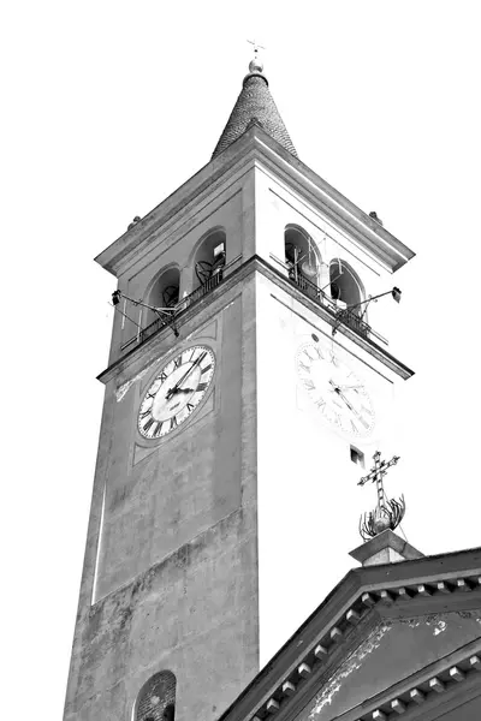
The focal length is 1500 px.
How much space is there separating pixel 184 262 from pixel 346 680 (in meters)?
17.6

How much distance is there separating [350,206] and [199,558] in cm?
1260

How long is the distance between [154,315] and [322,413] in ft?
21.0

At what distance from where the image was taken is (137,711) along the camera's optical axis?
2817 cm

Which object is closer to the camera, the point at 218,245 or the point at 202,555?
the point at 202,555

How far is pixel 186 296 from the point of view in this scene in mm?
35594

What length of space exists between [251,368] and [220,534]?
4.03 meters

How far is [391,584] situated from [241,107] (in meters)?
24.2

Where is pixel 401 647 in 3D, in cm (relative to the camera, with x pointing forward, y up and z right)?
(2084, -400, 224)

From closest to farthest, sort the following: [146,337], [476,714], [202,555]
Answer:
[476,714]
[202,555]
[146,337]

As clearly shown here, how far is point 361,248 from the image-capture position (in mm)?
38469

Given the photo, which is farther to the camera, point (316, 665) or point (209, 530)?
point (209, 530)

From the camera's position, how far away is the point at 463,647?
19.5m

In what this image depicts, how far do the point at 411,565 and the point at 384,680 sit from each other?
1637 mm

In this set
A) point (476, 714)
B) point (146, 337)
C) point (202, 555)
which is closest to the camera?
point (476, 714)

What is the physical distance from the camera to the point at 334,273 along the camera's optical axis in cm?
3731

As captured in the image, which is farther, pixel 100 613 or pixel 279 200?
pixel 279 200

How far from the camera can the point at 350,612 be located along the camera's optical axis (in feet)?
70.1

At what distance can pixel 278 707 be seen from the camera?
21.6 metres

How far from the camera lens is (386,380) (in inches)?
1385

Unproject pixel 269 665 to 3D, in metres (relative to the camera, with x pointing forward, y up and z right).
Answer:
(21.73, -4.43, 0.43)

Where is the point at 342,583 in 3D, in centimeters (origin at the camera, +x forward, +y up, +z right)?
(2147, -320, 146)

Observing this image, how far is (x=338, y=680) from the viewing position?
21281 mm
